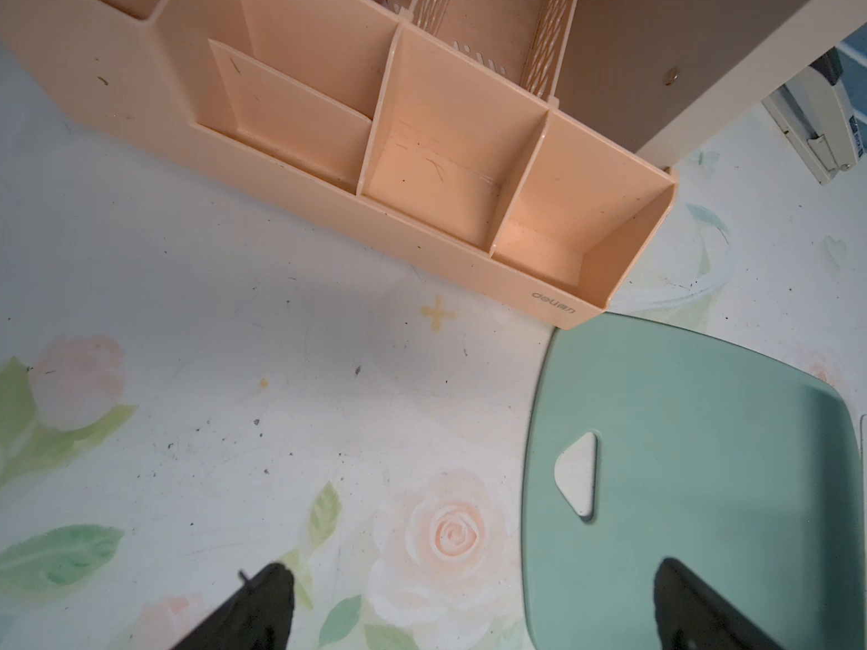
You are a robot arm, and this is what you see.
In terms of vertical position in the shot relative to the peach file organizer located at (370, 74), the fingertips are further down.
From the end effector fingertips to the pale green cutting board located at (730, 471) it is 30.6cm.
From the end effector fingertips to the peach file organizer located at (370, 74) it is 22.2cm.
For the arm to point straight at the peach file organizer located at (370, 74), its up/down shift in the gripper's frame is 11.9cm up.
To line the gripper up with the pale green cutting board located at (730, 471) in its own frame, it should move 21.2cm right and 14.0cm down.
